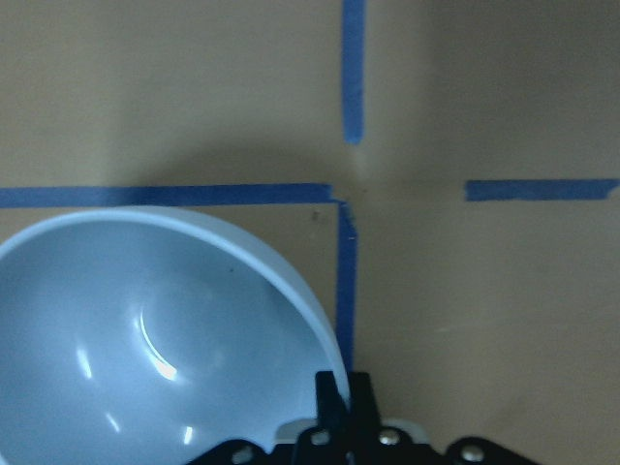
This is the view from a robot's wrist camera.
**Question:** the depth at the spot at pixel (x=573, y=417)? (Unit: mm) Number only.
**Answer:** 249

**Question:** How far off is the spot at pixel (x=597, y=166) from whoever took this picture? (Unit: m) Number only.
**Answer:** 0.209

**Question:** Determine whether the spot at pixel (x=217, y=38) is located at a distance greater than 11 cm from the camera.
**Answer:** Yes.

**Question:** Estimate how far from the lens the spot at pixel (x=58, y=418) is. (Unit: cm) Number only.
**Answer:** 17.8

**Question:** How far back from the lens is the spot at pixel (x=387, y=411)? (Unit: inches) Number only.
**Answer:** 9.8

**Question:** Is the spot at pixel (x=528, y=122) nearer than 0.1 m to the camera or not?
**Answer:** No.

